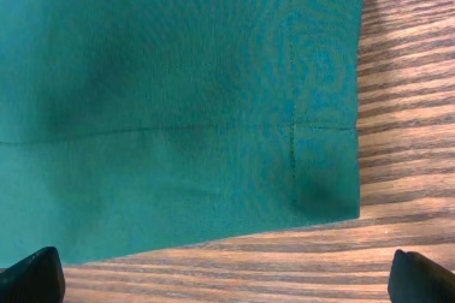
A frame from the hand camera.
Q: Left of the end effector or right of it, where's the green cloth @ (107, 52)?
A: left
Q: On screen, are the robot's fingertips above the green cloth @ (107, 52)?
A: no
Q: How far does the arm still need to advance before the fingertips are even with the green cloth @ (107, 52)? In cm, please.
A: 8 centimeters
